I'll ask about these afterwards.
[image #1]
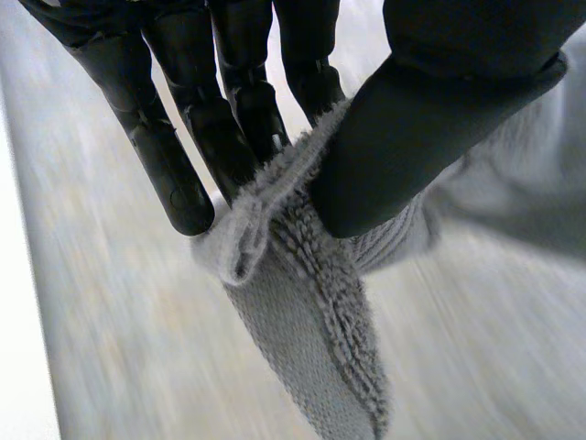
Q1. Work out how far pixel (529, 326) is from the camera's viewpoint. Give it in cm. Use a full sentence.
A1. Pixel (529, 326) appears at a camera distance of 56.4 cm.

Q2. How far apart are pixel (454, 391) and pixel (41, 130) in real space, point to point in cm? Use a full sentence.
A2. Measured in 3D, the distance from pixel (454, 391) to pixel (41, 130) is 76.7 cm.

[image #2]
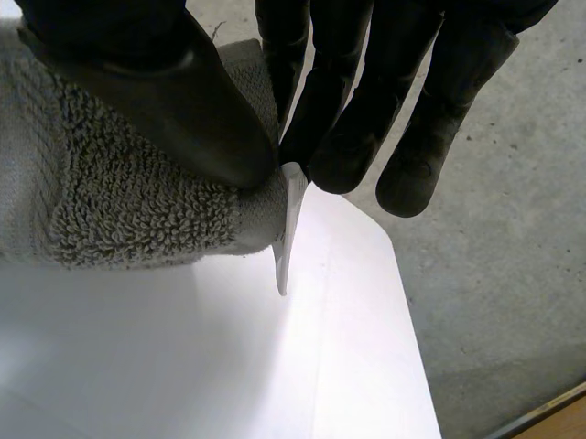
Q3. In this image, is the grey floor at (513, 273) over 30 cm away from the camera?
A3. yes

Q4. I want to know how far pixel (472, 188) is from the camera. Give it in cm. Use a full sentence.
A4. From the viewpoint of this photo, pixel (472, 188) is 62.9 cm away.

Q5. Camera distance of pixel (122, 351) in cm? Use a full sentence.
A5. Pixel (122, 351) appears at a camera distance of 18.2 cm.

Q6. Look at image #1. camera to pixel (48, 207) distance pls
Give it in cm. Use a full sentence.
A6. Seen from the camera, pixel (48, 207) lies at a depth of 55.5 cm.

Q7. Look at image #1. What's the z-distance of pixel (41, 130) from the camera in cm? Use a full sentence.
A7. Pixel (41, 130) sits 58.4 cm from the camera.

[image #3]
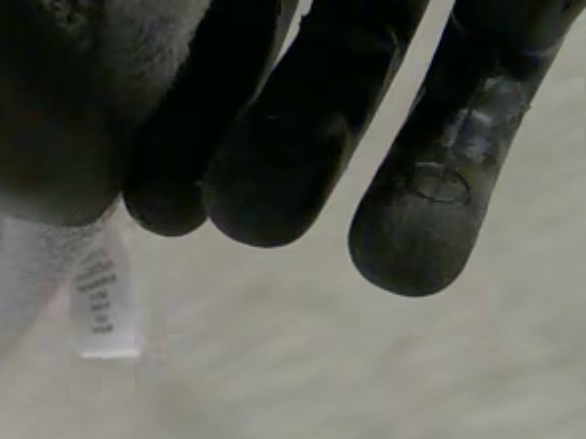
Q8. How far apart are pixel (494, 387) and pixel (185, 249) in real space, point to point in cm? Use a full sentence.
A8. In the real scene, pixel (494, 387) and pixel (185, 249) are separated by 23.8 cm, point to point.

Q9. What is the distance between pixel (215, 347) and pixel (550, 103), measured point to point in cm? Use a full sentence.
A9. Pixel (215, 347) and pixel (550, 103) are 28.2 cm apart.

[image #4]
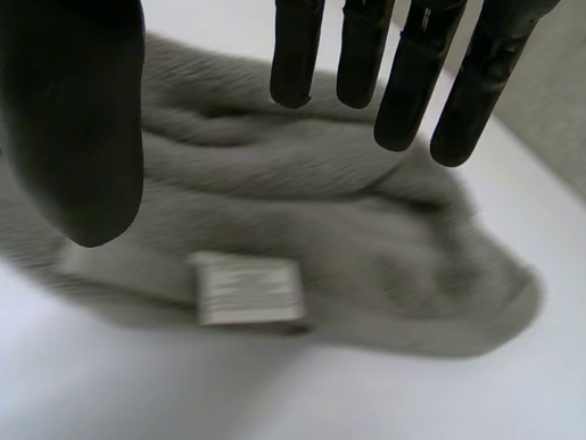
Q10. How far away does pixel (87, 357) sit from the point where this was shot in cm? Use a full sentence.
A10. Relative to the camera, pixel (87, 357) sits at a depth of 19.9 cm.

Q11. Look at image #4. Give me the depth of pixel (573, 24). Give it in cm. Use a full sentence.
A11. The depth of pixel (573, 24) is 58.6 cm.

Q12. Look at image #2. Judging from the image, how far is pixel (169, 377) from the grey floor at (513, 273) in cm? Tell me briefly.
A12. Straight-line distance, pixel (169, 377) to the grey floor at (513, 273): 69.2 cm.

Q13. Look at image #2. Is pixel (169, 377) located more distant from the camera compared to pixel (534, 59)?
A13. no

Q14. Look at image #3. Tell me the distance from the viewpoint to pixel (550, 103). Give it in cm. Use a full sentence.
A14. In camera coordinates, pixel (550, 103) has a depth of 56.4 cm.

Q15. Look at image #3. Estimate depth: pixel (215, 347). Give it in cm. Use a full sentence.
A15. The distance from the camera to pixel (215, 347) is 58.1 cm.

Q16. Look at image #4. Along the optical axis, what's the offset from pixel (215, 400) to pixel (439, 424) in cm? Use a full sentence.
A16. Subtracting the depth of pixel (215, 400) from that of pixel (439, 424) gives 4.7 cm.

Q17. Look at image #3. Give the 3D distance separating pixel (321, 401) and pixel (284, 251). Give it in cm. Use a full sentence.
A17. The distance from pixel (321, 401) to pixel (284, 251) is 11.3 cm.

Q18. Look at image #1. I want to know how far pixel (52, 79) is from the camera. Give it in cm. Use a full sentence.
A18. The camera depth at pixel (52, 79) is 60.6 cm.

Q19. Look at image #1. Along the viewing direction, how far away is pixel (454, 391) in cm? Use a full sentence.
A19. The image puts pixel (454, 391) at a depth of 52.8 cm.

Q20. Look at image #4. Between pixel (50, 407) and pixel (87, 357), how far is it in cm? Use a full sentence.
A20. The real-world distance between pixel (87, 357) and pixel (50, 407) is approximately 2.4 cm.

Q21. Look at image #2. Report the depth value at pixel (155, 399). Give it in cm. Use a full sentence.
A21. Pixel (155, 399) is at a depth of 17.4 cm.

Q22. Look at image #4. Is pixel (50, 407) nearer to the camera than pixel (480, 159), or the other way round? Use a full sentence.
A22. Between pixel (480, 159) and pixel (50, 407), the one closer to the camera is pixel (50, 407).

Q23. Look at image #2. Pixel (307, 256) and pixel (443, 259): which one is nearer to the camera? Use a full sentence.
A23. Comparing pixel (307, 256) with pixel (443, 259), the nearer to the camera is pixel (307, 256).

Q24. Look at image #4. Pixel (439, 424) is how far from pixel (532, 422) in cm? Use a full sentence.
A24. The estimated distance from pixel (439, 424) to pixel (532, 422) is 8.1 cm.

